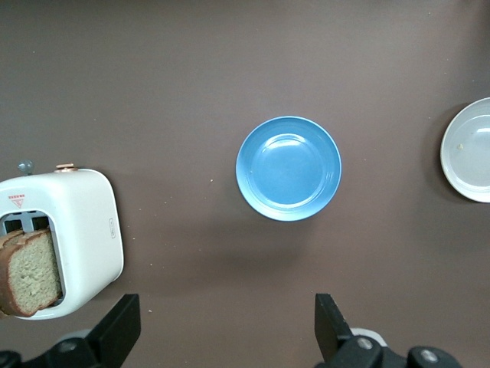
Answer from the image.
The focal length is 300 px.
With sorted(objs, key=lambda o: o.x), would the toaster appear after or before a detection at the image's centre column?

Before.

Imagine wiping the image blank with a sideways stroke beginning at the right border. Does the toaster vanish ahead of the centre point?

No.

